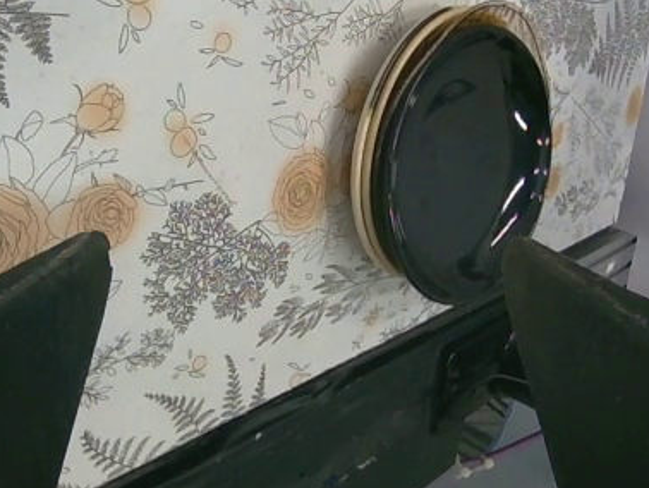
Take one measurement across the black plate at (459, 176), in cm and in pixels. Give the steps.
Real span ≈ 14.5 cm
Edge pixels: (429, 298), (493, 27)
Apparent span = sqrt((493 - 429)^2 + (298 - 27)^2) = 278 px
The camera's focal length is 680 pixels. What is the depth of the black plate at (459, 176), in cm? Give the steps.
Depth = focal length * real span / apparent span = 680 * 14.5 / 278 = 35.5 cm
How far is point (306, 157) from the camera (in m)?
0.317
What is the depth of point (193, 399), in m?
0.299
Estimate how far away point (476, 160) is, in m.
0.385
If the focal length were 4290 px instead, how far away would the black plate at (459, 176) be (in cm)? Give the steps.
Depth = focal length * real span / apparent span = 4290 * 14.5 / 278 = 223.8 cm
